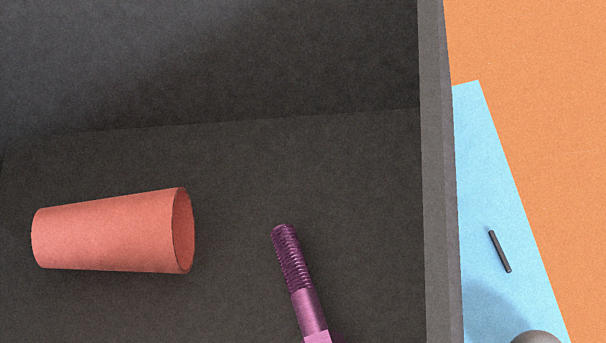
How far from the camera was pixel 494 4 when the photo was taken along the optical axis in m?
1.802

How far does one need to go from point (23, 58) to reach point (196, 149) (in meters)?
0.159

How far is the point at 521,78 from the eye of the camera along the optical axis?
1713mm

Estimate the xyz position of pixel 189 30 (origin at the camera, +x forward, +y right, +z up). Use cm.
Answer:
(84.4, -8.7, 10.8)

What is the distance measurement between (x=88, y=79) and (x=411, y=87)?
262 mm

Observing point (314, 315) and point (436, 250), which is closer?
point (436, 250)

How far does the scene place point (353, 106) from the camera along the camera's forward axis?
917mm

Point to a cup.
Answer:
(118,234)

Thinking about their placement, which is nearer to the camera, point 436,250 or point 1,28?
point 436,250

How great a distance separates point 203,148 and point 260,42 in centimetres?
12.3

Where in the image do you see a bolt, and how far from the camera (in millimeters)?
(301, 287), 814 millimeters

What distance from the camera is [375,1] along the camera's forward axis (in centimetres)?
80.9

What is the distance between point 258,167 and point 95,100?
0.485ft

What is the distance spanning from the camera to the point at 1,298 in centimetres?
88.3

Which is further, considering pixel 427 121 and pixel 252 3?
pixel 252 3

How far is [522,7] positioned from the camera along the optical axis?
178.9cm

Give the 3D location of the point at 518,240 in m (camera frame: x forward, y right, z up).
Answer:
(0.836, 0.163, -0.052)

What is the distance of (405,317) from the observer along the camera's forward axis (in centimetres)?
81.4

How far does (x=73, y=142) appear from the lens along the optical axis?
3.144 ft
